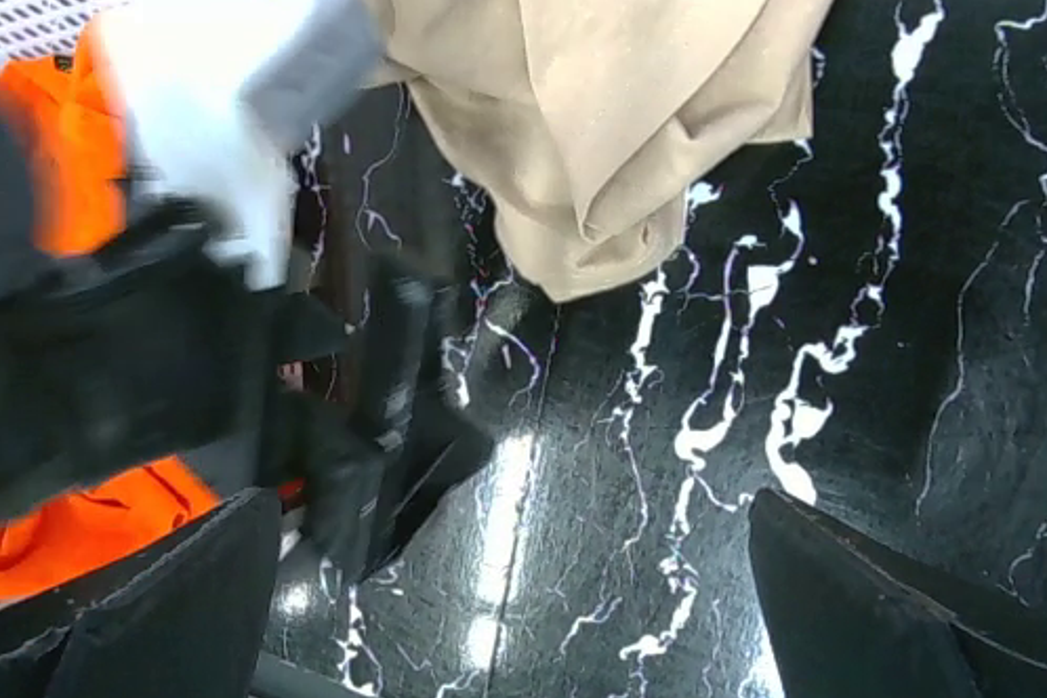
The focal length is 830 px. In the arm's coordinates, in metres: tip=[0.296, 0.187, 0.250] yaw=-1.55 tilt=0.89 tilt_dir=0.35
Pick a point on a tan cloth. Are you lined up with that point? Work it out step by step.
Tan cloth: pixel (593, 40)
Where the gripper would land if it went straight down: (715, 422)
Gap right in the picture ≈ -0.037 m
Gap up in the picture ≈ 0.152 m
Picture right, in the arm's axes = (cos(yaw), sin(yaw)) = (cos(-1.55), sin(-1.55)) = (0.021, -1.000)
Picture up, in the arm's axes = (-sin(yaw), cos(yaw)) = (1.000, 0.021)
Move = gap right · picture right + gap up · picture up = -0.037 · (0.021, -1.000) + 0.152 · (1.000, 0.021) = (0.151, 0.040) m
New position = tip + move = (0.296, 0.187) + (0.151, 0.040) = (0.447, 0.227) m
Distance to move = √(0.151² + 0.040²) = 0.156 m
Lined up (within 0.02 m)? 0.156 ≥ 0.02, so no
